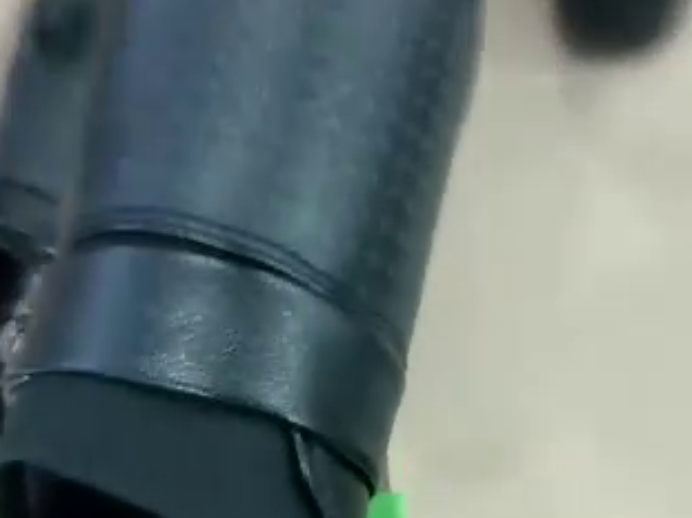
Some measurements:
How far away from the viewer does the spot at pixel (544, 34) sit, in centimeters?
40.5 centimetres
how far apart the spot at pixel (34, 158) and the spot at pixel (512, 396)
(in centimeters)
27.3 centimetres
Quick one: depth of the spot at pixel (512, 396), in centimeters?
41.7 centimetres
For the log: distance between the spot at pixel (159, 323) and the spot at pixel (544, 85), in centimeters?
34.0 centimetres
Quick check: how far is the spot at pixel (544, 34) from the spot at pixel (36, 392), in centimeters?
35.8 centimetres
